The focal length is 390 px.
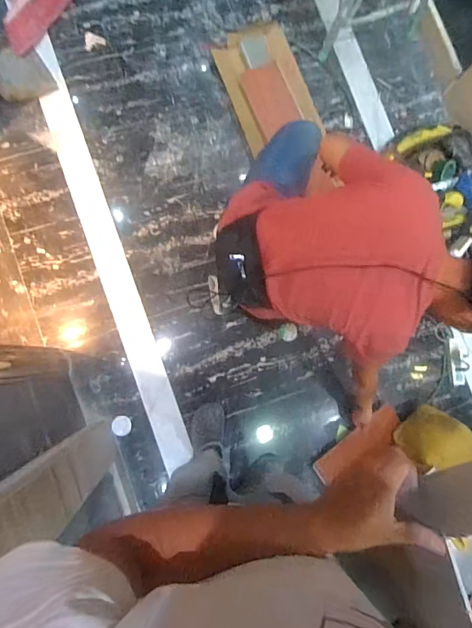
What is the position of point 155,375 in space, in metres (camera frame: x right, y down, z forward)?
(-0.301, 0.233, 1.459)

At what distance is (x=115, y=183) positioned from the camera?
1509mm

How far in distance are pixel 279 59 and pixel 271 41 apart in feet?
0.259

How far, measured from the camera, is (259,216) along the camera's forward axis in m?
1.011

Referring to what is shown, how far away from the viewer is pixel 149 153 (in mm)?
1529

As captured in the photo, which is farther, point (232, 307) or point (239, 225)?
point (232, 307)

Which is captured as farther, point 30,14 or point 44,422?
point 30,14

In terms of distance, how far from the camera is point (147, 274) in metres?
1.487

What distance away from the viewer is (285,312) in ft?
3.408

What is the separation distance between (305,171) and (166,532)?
107.9cm

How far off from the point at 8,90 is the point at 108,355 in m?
1.061

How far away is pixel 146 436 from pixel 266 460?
45.9 cm

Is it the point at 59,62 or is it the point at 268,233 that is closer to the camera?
the point at 268,233

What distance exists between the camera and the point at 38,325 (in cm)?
144.5

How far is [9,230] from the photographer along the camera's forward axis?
143.8 centimetres

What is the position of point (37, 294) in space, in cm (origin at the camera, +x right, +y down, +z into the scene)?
(-73.8, -7.1, 144.4)

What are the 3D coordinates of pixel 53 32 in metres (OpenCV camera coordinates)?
(-0.704, -1.091, 1.497)

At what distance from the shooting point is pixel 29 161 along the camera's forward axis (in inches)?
57.52

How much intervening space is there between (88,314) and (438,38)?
1.782m

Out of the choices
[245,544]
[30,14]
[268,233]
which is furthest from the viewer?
[30,14]

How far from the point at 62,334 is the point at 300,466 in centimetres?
102.0

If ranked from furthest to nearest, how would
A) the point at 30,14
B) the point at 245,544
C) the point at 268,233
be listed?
the point at 30,14 > the point at 268,233 > the point at 245,544

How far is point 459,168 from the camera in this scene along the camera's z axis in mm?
1517
